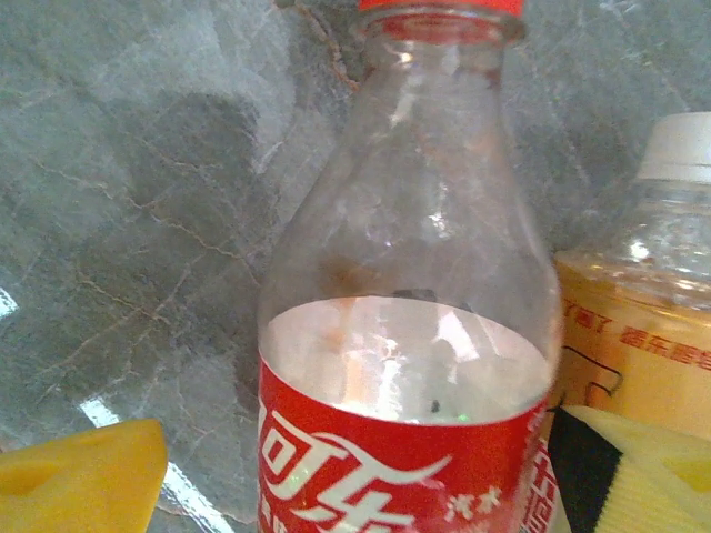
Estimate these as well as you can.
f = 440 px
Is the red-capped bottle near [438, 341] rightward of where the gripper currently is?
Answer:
Yep.
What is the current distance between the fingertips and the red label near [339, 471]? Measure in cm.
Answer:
1.4
